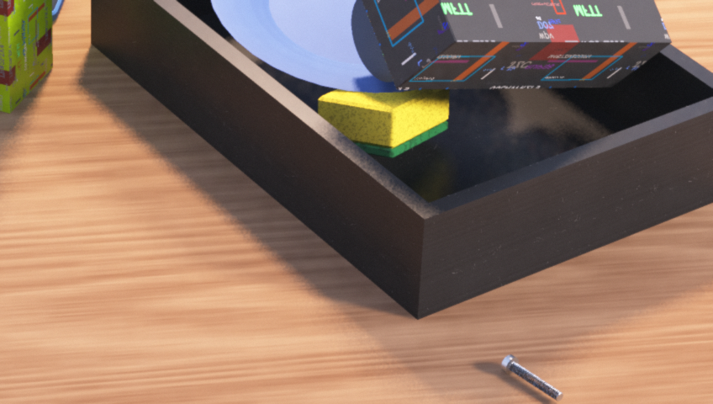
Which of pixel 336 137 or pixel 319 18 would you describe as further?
pixel 319 18

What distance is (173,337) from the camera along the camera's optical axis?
185.7cm

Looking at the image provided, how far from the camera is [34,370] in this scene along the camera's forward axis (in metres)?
1.82

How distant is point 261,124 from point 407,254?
0.521 feet

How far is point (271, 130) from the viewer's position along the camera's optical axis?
1.96m

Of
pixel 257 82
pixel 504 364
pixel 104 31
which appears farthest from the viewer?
pixel 104 31

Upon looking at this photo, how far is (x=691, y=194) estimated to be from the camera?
78.21 inches

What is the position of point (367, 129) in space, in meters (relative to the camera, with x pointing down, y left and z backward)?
(-0.047, -0.007, -1.973)

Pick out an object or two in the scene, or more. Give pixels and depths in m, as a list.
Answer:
- sponge (387, 118): 1.964 m

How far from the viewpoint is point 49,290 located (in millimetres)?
1891

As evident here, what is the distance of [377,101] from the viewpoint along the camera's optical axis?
1.98 metres

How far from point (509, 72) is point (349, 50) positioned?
0.496 ft

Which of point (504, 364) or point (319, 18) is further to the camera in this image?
point (319, 18)

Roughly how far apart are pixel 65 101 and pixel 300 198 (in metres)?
0.21

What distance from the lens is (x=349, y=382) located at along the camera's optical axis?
5.998 ft

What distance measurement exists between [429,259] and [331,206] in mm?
94

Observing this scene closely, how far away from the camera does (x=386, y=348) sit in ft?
6.09

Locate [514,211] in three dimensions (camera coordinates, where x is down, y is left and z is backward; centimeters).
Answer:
(0.6, -9.7, -188.8)
